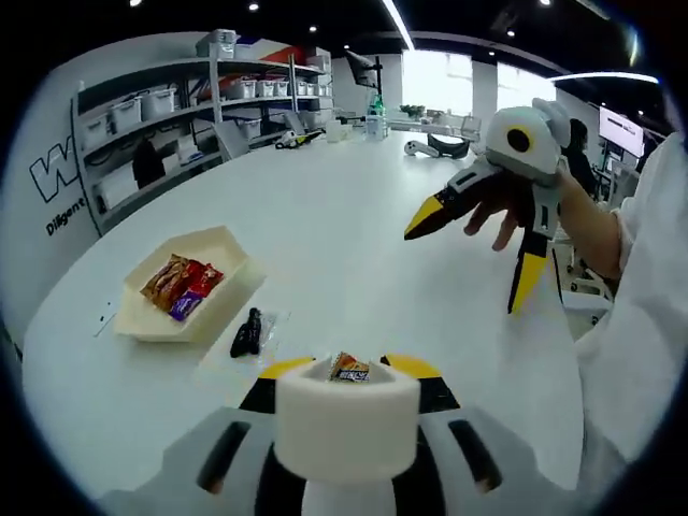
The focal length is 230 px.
What distance is the point at (348, 171) from the camera at in m?
Answer: 0.578
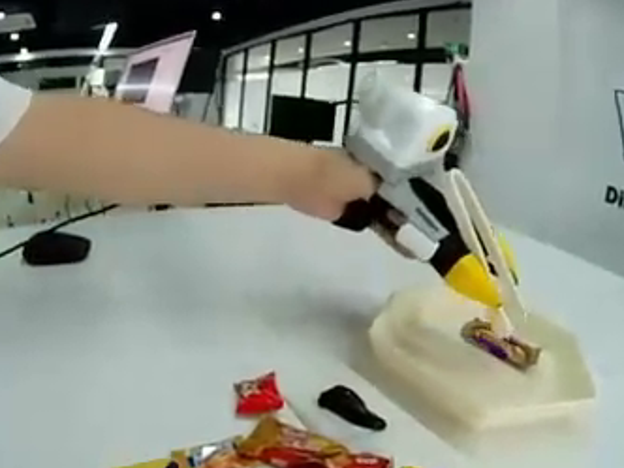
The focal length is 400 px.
What distance is the point at (179, 397) from the camera at in m?
Answer: 0.238
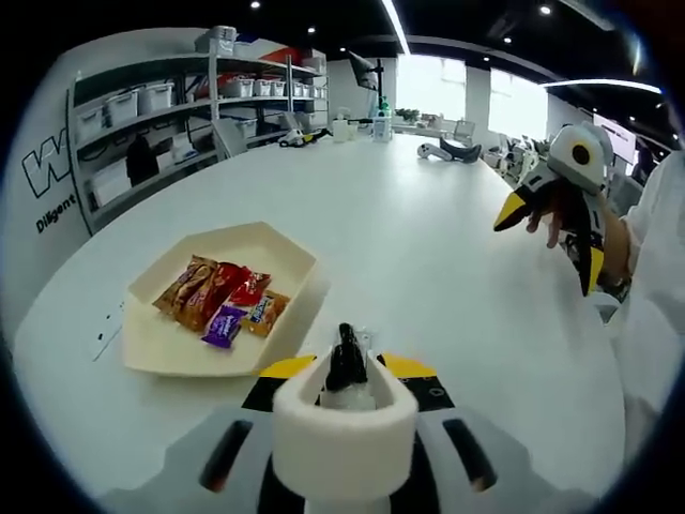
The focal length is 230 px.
What distance is the point at (359, 65) from the camera at in m?
Answer: 1.379
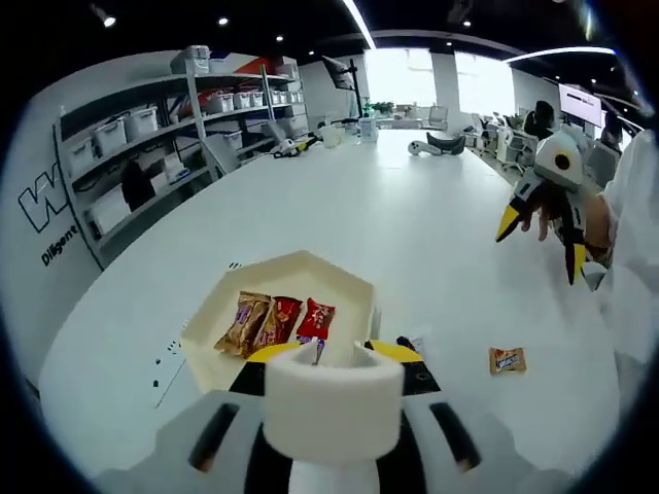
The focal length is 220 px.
What distance is the point at (512, 274) from the camera at in m?
Answer: 0.224
